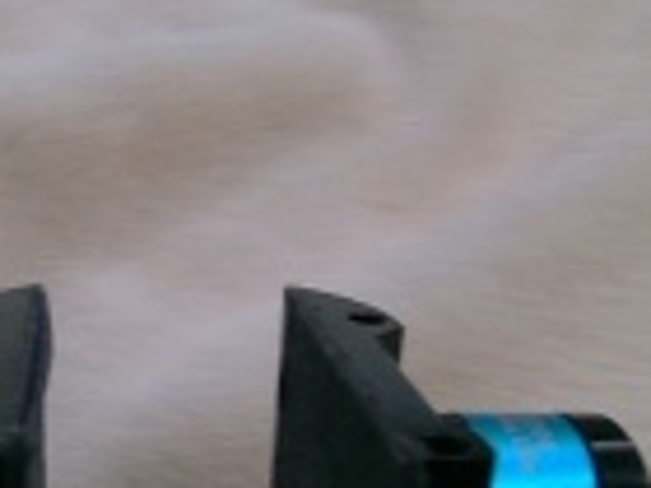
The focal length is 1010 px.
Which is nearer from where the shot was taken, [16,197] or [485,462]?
[485,462]

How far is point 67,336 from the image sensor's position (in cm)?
17.1

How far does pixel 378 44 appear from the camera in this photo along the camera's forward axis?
252 mm

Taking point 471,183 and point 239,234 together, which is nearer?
point 239,234

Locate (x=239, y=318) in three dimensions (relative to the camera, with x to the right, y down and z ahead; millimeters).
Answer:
(-16, 14, 185)

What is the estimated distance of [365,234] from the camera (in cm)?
21.1

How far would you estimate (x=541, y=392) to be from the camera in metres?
0.199

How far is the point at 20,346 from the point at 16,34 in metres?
0.144

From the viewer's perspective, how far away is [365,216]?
21.5cm

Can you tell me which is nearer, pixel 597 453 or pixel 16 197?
pixel 597 453

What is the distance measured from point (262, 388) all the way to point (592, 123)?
0.383 feet

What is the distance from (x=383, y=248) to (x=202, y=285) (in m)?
0.040

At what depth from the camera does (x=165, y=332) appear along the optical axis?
0.587 ft

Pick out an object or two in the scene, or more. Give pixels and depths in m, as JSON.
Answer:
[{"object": "towel", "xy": [481, 72], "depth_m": 0.260}]

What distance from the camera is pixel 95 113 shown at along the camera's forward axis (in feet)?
0.634

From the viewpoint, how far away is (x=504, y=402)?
195mm

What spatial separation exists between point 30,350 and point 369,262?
121 millimetres

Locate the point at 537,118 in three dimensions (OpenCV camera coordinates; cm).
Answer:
(4.6, -2.8, 25.3)
